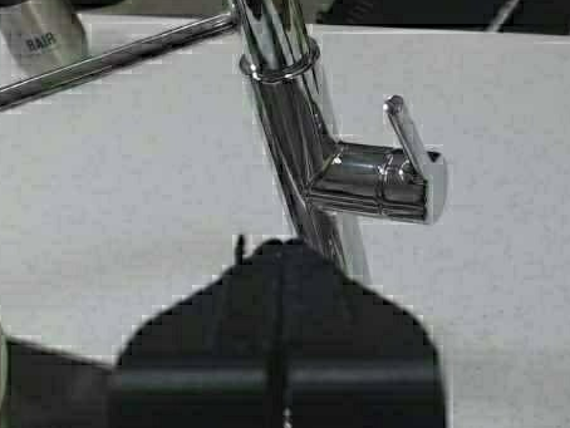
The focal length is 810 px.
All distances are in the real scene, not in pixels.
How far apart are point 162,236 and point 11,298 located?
5.41 inches

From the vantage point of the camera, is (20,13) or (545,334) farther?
(20,13)

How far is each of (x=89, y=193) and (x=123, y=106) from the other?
14.0cm

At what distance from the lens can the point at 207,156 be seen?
77.9 cm

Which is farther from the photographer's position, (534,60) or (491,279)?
(534,60)

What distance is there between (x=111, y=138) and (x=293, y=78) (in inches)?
19.36

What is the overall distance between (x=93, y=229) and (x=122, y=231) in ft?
0.100

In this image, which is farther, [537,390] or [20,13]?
[20,13]

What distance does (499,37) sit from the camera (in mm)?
829

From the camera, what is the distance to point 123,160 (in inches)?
31.64

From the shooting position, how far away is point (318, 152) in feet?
1.343

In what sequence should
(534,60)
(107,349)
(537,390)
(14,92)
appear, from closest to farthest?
(14,92) < (537,390) < (107,349) < (534,60)

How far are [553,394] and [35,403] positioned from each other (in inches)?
15.76

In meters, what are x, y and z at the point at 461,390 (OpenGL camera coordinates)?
(0.117, -0.118, -0.532)

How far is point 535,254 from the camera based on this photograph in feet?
1.978

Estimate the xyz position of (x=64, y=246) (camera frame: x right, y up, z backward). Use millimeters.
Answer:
(-197, -29, -729)

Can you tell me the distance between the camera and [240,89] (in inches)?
33.58

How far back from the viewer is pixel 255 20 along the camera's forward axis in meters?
0.361

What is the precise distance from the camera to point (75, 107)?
897 millimetres

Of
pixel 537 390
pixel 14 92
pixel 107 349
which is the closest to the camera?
pixel 14 92

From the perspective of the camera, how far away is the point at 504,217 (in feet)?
2.091

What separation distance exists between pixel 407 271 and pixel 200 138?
282 mm

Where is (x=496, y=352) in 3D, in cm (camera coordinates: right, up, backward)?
(14.5, -9.5, -54.7)
